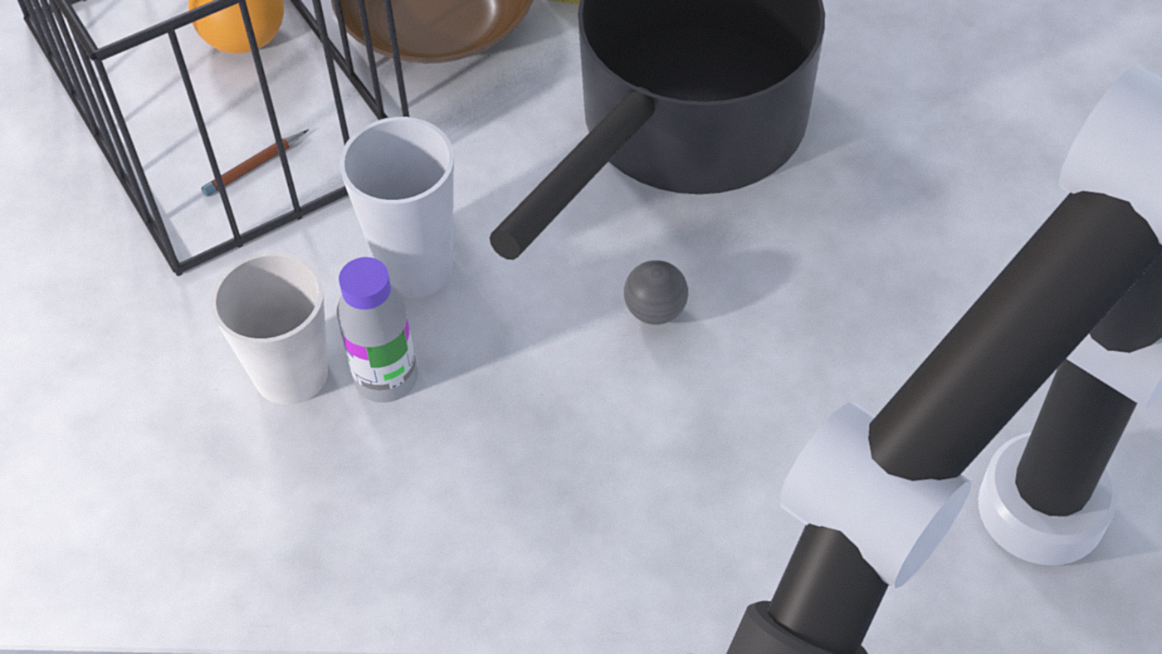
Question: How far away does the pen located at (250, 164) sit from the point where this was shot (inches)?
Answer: 45.0 inches

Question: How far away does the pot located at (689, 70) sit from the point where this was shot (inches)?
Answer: 46.9 inches

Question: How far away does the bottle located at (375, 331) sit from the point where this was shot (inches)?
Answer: 38.2 inches

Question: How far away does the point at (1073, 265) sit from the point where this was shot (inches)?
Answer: 25.7 inches

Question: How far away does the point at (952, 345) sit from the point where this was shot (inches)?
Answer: 26.9 inches

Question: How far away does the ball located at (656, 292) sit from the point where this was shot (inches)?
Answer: 40.6 inches

